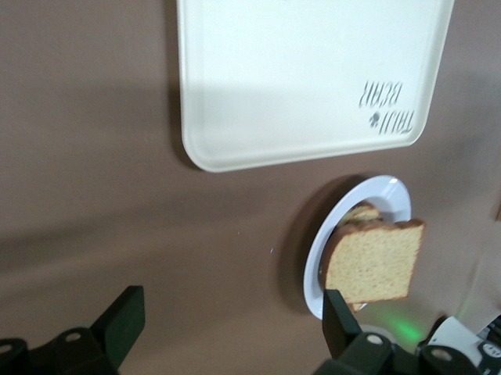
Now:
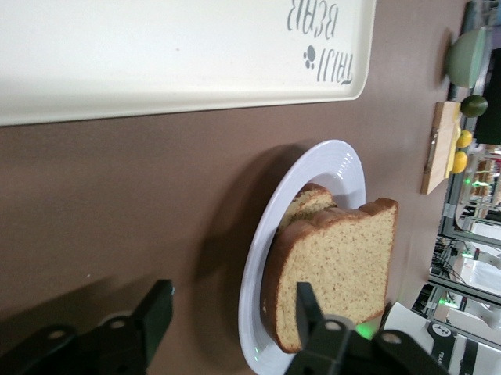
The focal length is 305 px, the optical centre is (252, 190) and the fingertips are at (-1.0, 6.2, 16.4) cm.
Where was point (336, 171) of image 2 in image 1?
[385, 196]
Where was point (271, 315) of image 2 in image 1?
[323, 275]
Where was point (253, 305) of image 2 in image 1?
[314, 267]
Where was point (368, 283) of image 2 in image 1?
[394, 273]
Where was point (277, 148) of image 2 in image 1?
[344, 177]
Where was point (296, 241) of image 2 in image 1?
[344, 235]
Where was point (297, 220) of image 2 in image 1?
[349, 223]
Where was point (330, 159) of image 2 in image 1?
[380, 188]
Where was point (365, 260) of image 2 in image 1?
[394, 257]
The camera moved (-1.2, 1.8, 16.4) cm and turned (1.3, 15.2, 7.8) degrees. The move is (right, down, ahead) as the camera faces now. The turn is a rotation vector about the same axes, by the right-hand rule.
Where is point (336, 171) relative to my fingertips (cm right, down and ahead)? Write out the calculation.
Match in image 1: (385, 196)
Lens distortion: small
Without the rotation = (385, 196) rotated by (-1.3, -15.2, -7.8) degrees = (297, 191)
Shift in x = 297 - 336 = -39 px
Pixels from centre = 297 - 252 = 45 px
Depth = (focal length * move right - pixels from centre * move ahead) / shift = (305 * (-1.2) - 45 * 16.4) / (-39) = (-366 - 738) / (-39) = -1104 / (-39) = 28.3 cm
Right of the camera = (x - centre x) * depth / focal length = (336 - 252) * 28.3 / 305 = 7.8 cm
Down from the camera = (y - centre y) * depth / focal length = (171 - 190) * 28.3 / 305 = -1.8 cm
Offset = (right, down, depth) - fingertips = (7.8, -1.8, 28.3) - (-1.0, 6.2, 16.4) = (8.8, -8.0, 11.9) cm
Between the fingers? no
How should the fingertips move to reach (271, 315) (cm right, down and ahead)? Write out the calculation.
Match in image 1: (323, 275)
Lens distortion: small
Without the rotation = (323, 275) rotated by (-1.3, -15.2, -7.8) degrees = (252, 275)
Shift in y = 275 - 315 = -40 px
Pixels from centre = 275 - 190 = 85 px
Depth = (focal length * move down - pixels from centre * move ahead) / shift = (305 * 1.8 - 85 * 16.4) / (-40) = (549 - 1394) / (-40) = -845 / (-40) = 21.1 cm
Right of the camera = (x - centre x) * depth / focal length = (271 - 252) * 21.1 / 305 = 1.3 cm
Down from the camera = (y - centre y) * depth / focal length = (315 - 190) * 21.1 / 305 = 8.6 cm
Offset = (right, down, depth) - fingertips = (1.3, 8.6, 21.1) - (-1.0, 6.2, 16.4) = (2.3, 2.4, 4.7) cm
Between the fingers? no
